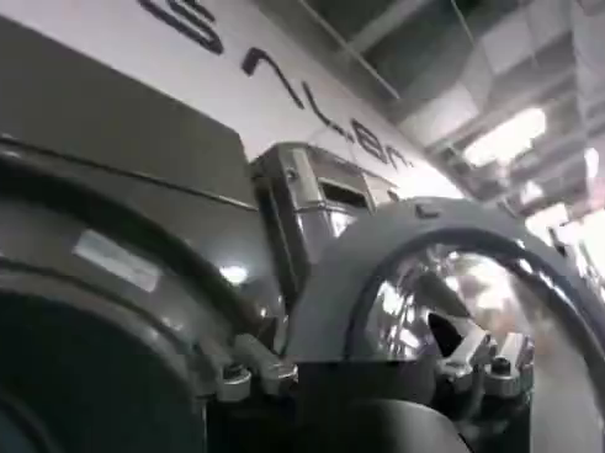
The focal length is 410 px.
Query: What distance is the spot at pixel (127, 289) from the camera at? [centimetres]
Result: about 37.3 cm
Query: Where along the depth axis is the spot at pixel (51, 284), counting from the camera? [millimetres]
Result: about 331 mm
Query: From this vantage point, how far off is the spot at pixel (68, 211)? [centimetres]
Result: about 37.1 cm
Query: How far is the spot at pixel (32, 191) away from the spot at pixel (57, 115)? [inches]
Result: about 3.4 in
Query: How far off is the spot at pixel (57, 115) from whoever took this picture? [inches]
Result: about 15.7 in
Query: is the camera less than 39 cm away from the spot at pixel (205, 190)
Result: no
